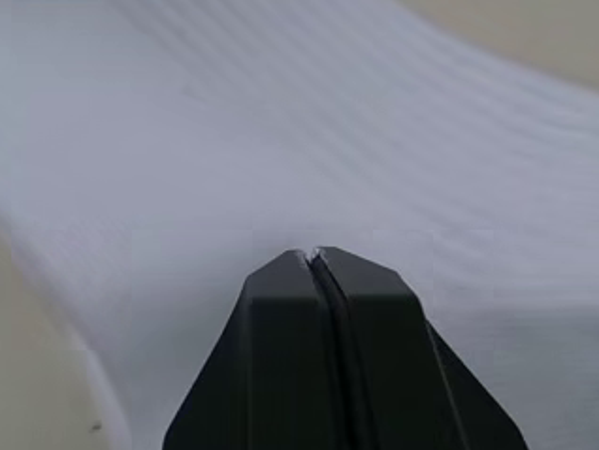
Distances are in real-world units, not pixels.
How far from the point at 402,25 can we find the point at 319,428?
0.273ft

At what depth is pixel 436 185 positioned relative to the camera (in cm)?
11.4

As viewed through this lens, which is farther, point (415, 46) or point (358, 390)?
point (415, 46)

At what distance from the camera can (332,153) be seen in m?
0.115

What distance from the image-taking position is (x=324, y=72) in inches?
4.74

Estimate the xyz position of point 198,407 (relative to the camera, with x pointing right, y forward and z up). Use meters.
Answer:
(-0.009, 0.068, -0.017)

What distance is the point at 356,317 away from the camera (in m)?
0.072

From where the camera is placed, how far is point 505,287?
106 mm

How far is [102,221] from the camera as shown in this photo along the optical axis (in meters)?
0.108

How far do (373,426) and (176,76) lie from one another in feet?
0.247

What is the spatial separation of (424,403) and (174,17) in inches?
3.28

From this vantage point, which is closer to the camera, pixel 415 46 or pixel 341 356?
pixel 341 356

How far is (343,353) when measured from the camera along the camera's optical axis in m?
0.071

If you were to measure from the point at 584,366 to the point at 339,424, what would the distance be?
4.9 cm

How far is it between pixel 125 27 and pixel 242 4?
0.020 meters

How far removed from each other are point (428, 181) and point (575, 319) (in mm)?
29

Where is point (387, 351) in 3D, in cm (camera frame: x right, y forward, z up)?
(0.8, 6.9, -1.2)

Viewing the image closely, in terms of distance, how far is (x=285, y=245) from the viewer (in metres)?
0.106

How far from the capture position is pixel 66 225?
108 mm

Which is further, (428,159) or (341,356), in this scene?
(428,159)

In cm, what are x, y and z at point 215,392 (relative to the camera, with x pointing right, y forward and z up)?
(-0.8, 6.8, -1.5)
